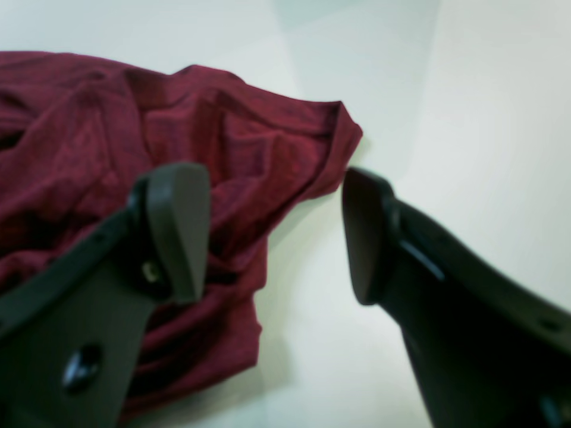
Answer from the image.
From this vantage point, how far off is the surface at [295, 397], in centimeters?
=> It's about 17.6cm away.
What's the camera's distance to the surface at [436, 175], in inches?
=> Its depth is about 9.5in.
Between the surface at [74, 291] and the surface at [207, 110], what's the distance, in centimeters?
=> Approximately 15.7cm.
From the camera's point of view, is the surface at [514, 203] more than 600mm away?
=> No
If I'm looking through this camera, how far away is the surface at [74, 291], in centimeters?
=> That's 6.1cm.
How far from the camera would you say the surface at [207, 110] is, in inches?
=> Roughly 7.8in from the viewpoint.
